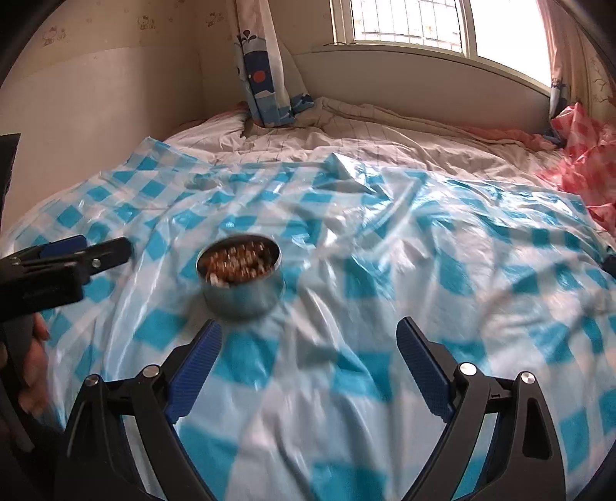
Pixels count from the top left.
**Question:** What's the additional depth of the spot at <200, 112> compared with the spot at <323, 142>?
A: 13.8 cm
B: 21.1 cm
C: 49.4 cm
D: 32.3 cm
**Answer:** D: 32.3 cm

**Question:** Tell me the distance from the viewpoint to the spot at <360, 238>.
A: 5.3 cm
B: 16.7 cm
C: 9.4 cm
D: 29.9 cm
**Answer:** D: 29.9 cm

**Question:** Find the depth of the spot at <218, 209>.
A: 21.8 cm
B: 44.6 cm
**Answer:** B: 44.6 cm

**Question:** Tell me how far into the scene the spot at <329, 455> sits, measured from the camera.
A: 11.7 cm
B: 21.1 cm
**Answer:** A: 11.7 cm

**Question:** Say how far the spot at <164, 152> is from the spot at <329, 455>.
A: 209.6 cm
B: 129.9 cm
C: 80.5 cm
D: 338.1 cm
**Answer:** C: 80.5 cm

**Question:** How far does the spot at <399, 276> lie from the point of view of this shot?
A: 8.1 cm
B: 25.3 cm
C: 17.3 cm
D: 11.9 cm
**Answer:** B: 25.3 cm

